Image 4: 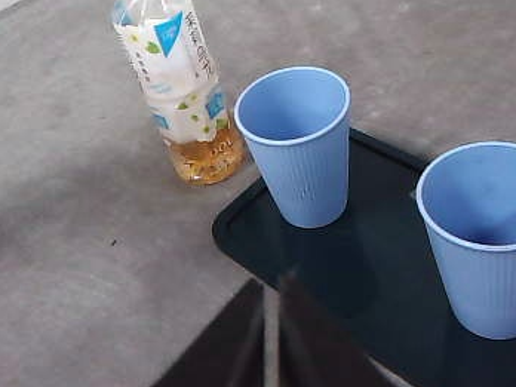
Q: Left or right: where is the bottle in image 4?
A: Left.
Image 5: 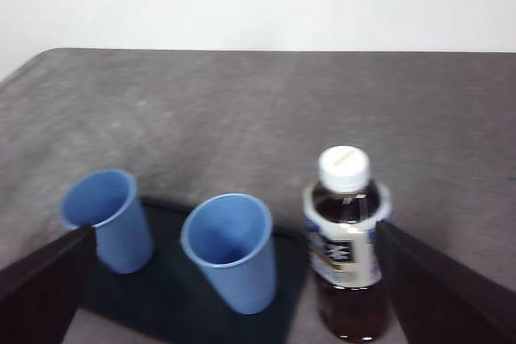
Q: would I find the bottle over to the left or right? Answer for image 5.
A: Right.
